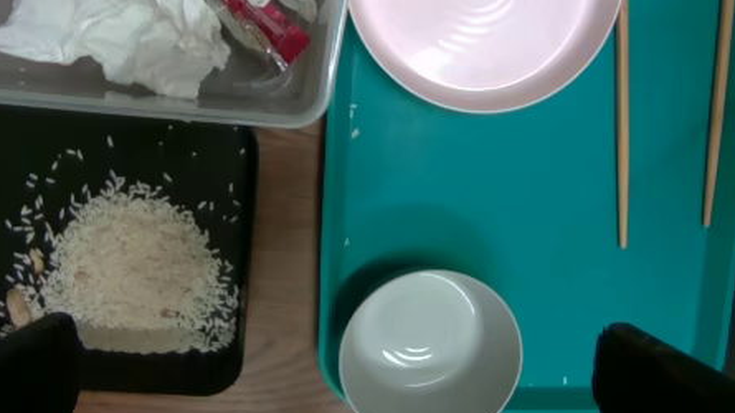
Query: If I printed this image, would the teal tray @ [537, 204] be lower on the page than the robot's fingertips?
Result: no
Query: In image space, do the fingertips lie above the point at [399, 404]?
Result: yes
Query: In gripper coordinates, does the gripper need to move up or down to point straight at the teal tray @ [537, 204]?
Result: down
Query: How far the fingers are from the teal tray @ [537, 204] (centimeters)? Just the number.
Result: 32.7
